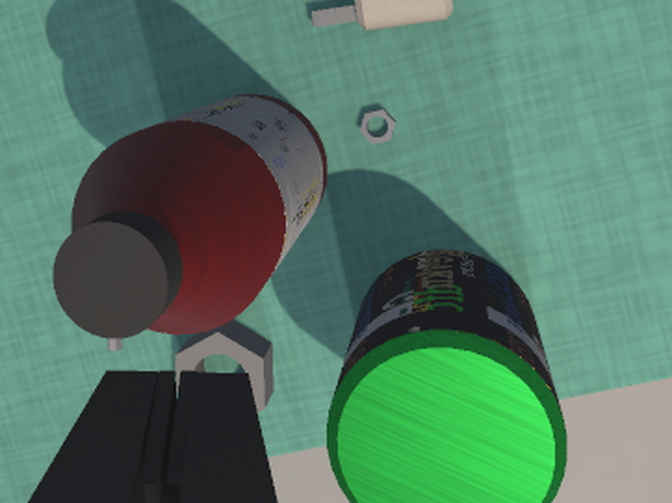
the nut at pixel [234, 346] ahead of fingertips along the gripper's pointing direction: 219 mm
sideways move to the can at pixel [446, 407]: right by 66 mm
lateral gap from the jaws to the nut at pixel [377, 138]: right by 56 mm
